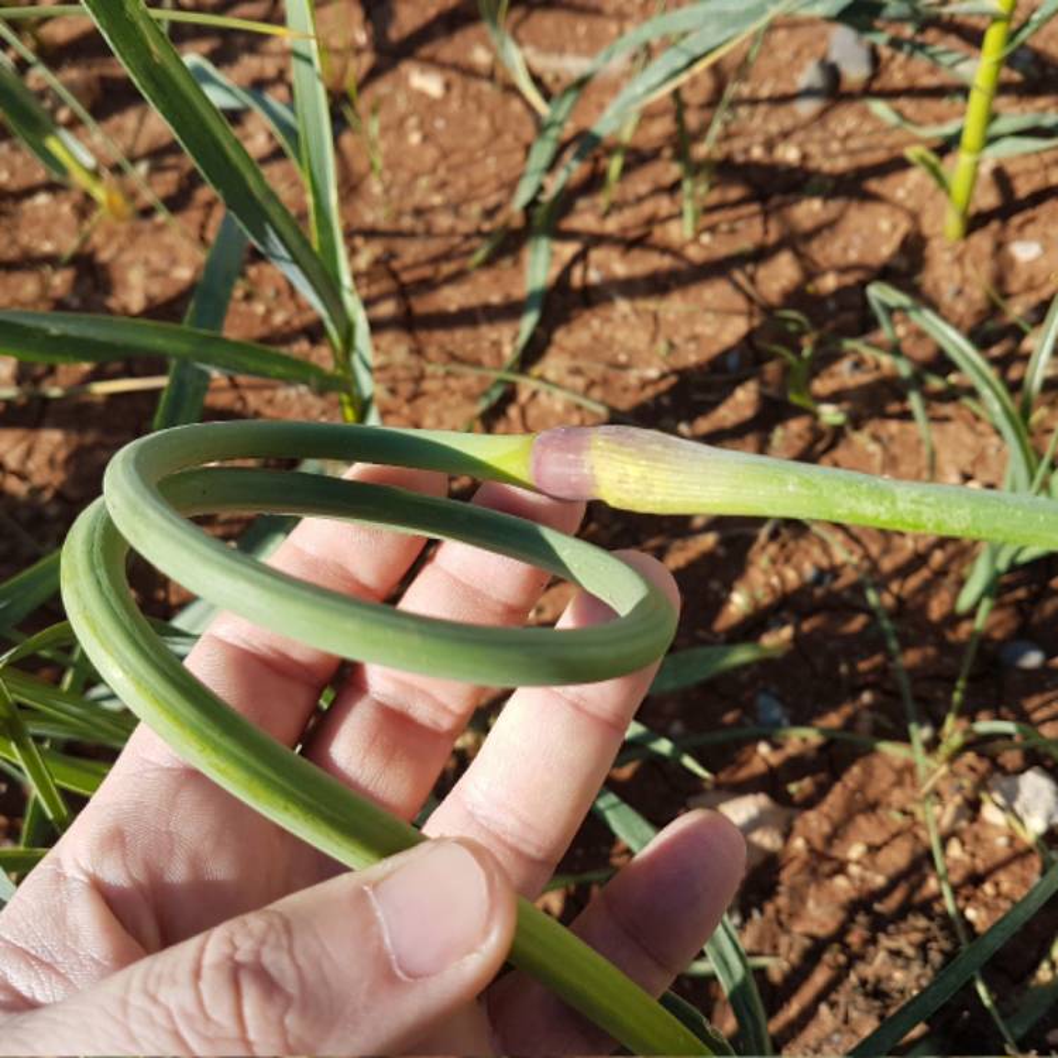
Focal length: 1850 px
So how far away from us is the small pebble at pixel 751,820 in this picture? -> 36.2 centimetres from the camera.
